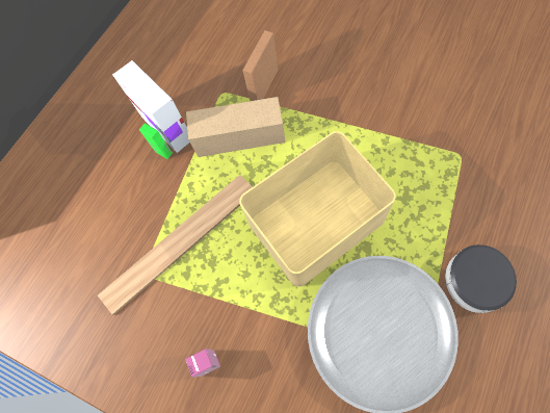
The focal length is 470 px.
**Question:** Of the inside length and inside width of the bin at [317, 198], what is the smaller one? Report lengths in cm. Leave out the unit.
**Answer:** 11.8

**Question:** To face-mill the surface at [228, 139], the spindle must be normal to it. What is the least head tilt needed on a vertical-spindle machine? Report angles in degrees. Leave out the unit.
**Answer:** 90

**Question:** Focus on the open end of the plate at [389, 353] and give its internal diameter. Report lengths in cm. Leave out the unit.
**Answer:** 18.3

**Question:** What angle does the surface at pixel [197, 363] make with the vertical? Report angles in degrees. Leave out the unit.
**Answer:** 90

